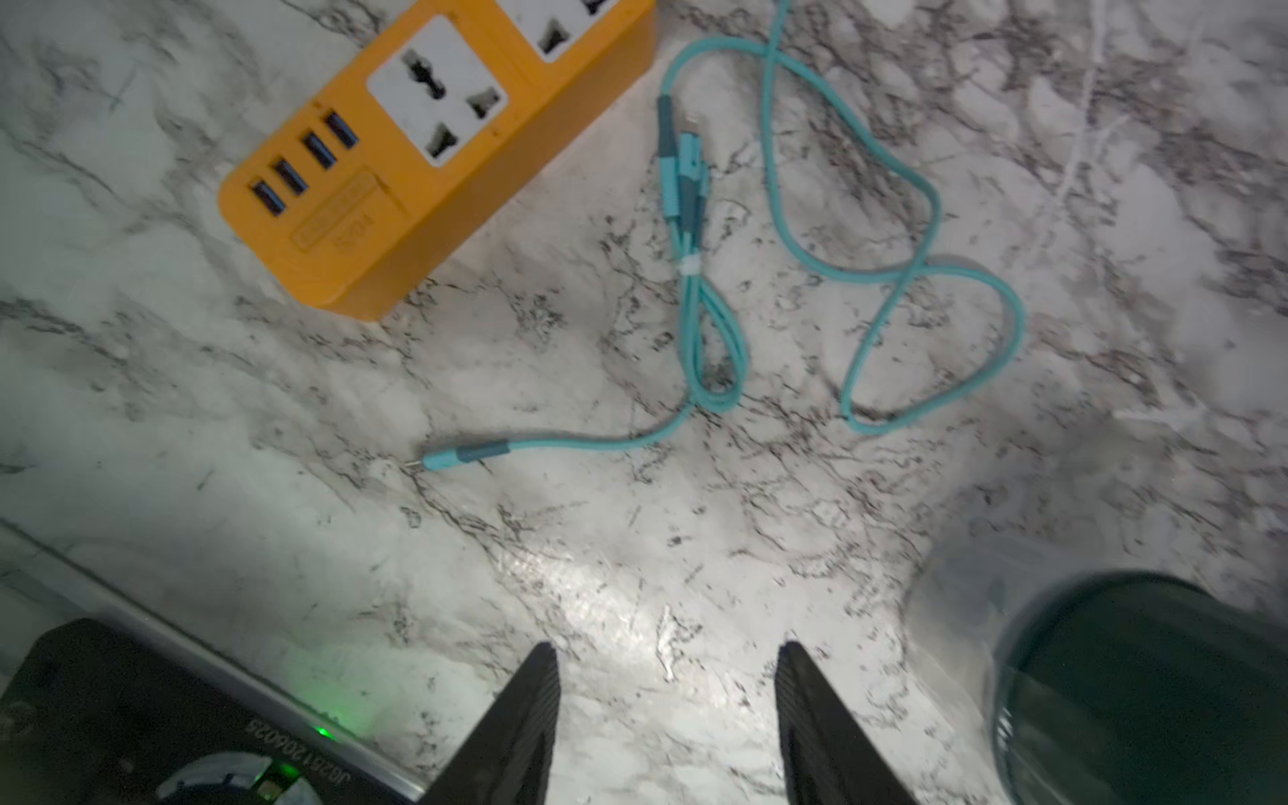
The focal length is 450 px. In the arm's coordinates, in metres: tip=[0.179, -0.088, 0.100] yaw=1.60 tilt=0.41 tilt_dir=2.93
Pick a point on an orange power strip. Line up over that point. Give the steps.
Orange power strip: at (476, 88)
Where the gripper would land: (634, 523)
Offset right in the picture ~ -0.052 m
Offset up in the picture ~ 0.147 m
Picture right, in the arm's axes = (cos(yaw), sin(yaw)) = (cos(1.60), sin(1.60)) = (-0.029, 1.000)
Picture up, in the arm's axes = (-sin(yaw), cos(yaw)) = (-1.000, -0.029)
Move = offset right * picture right + offset up * picture up = -0.052 * (-0.029, 1.000) + 0.147 * (-1.000, -0.029) = (-0.145, -0.056) m
Goal = tip + move = (0.179, -0.088) + (-0.145, -0.056) = (0.034, -0.144) m
Distance to move = sqrt((-0.145)**2 + (-0.056)**2) = 0.155 m
Lined up already (within 0.02 m)? 0.155 >= 0.02, so no
